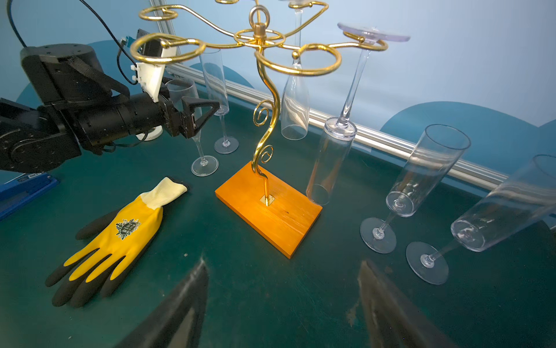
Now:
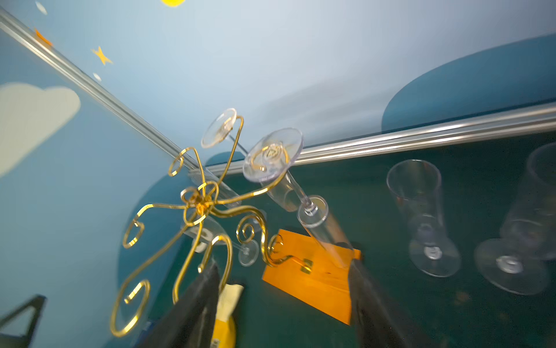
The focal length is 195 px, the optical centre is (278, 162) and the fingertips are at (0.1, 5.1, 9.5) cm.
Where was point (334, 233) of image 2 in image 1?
[333, 170]
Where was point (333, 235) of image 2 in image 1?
[332, 171]
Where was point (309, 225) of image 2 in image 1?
[335, 137]
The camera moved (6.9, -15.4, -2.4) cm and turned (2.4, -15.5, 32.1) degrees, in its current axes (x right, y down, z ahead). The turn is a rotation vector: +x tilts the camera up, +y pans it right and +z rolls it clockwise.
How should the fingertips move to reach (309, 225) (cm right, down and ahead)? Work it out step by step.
In image 1: (335, 137)
Lens distortion: small
Without the rotation = (335, 137) rotated by (-2.4, 15.5, -32.1) degrees = (372, 98)
Disparity in y = 98 - 225 = -127 px
Pixels from centre = 98 - 162 = -64 px
Depth = (focal length × move down - pixels from centre × move ahead) / disparity = (195 × (-15.4) - (-64) × (-2.4)) / (-127) = (-3003 - 153.6) / (-127) = -3156.6 / (-127) = 24.9 cm
Right of the camera ≈ 4.0 cm
Down from the camera ≈ 7.4 cm
From the fingertips = (right, down, depth) - fingertips = (4.0, 7.4, 24.9) - (0.1, 5.1, 9.5) = (3.9, 2.3, 15.4) cm
Between the fingers? no
